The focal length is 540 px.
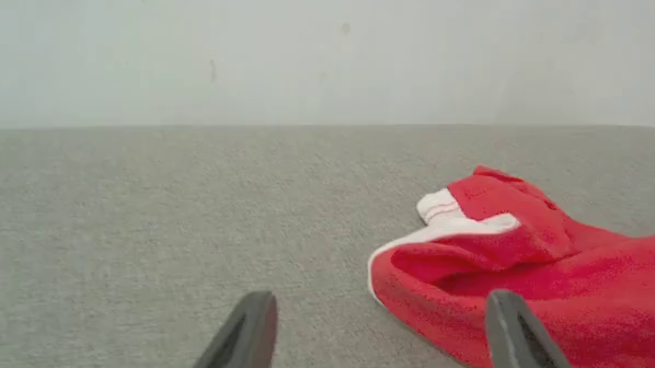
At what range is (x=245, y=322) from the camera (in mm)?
94

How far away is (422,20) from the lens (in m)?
0.564

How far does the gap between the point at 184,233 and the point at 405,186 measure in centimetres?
14.0

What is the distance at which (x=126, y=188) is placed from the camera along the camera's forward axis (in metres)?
0.308

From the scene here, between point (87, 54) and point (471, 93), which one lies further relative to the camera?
point (471, 93)

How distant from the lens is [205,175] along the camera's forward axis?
0.329m

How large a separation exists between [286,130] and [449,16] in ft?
0.847

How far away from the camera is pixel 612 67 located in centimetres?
67.8

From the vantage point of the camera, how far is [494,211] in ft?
0.872

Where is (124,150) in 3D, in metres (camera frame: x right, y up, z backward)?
(-0.124, 0.020, -0.355)

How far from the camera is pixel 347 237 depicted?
282 millimetres

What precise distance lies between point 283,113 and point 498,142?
0.233 m

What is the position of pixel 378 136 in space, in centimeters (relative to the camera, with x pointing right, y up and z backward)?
(3.9, 3.7, -42.5)

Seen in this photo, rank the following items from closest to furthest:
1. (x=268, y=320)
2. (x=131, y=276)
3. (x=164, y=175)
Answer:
(x=268, y=320)
(x=131, y=276)
(x=164, y=175)

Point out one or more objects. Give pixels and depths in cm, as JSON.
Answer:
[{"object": "garment", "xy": [643, 311], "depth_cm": 16.5}]

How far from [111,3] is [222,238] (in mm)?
297

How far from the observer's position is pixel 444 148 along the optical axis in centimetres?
41.6

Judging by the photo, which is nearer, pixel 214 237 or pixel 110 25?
pixel 214 237
